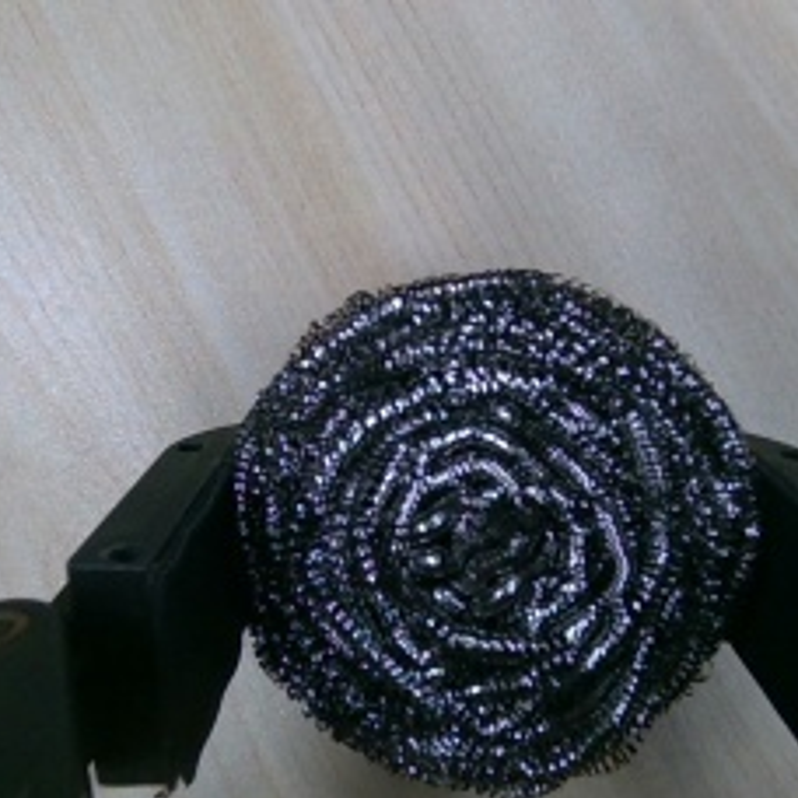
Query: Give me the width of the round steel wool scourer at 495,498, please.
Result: 5.3 cm.
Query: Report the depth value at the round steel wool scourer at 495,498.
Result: 7.6 cm.
